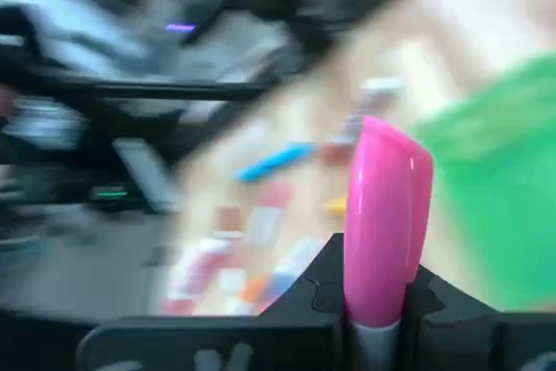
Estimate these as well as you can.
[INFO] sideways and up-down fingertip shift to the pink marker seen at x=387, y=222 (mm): 2 right, then 27 up
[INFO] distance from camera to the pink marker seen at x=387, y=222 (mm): 63
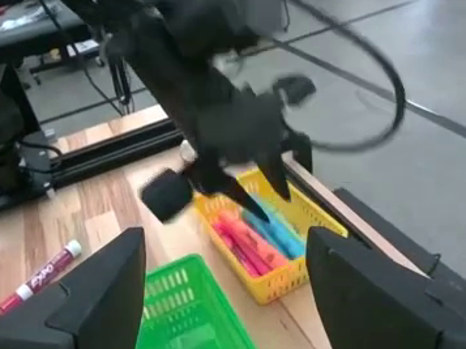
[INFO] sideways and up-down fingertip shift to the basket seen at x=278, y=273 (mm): 77 right, then 179 down
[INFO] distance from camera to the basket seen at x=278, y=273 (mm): 400
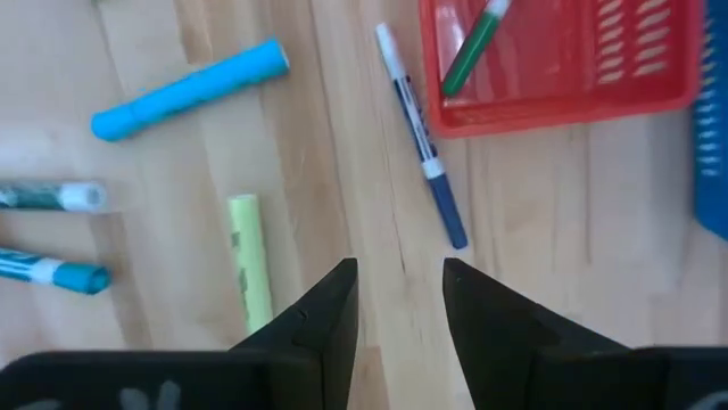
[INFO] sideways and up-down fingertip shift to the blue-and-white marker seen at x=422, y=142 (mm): 22 right, then 16 up
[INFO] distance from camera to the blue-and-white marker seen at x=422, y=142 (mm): 211
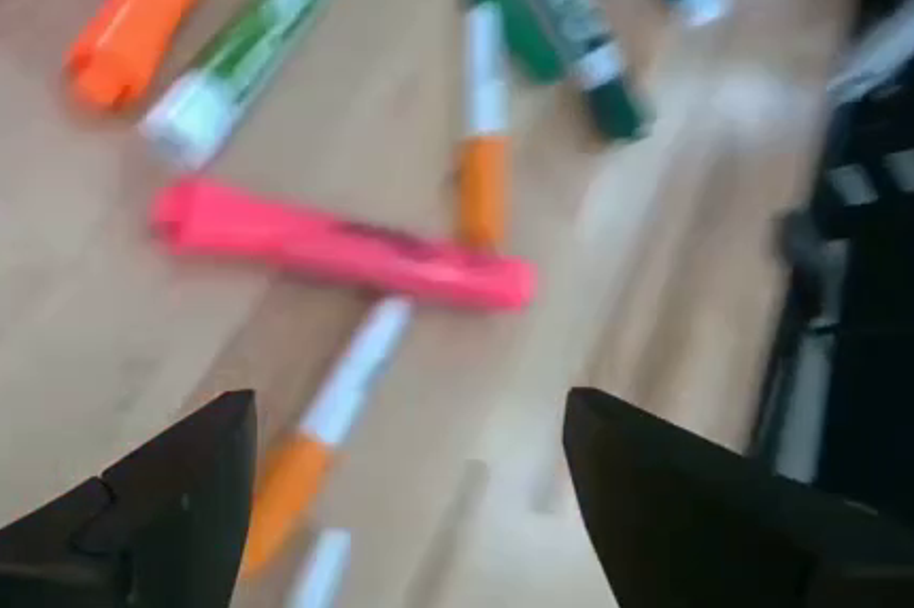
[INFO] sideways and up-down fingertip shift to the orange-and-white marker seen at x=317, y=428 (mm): 20 left, then 38 down
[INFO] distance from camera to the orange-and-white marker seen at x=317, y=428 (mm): 183
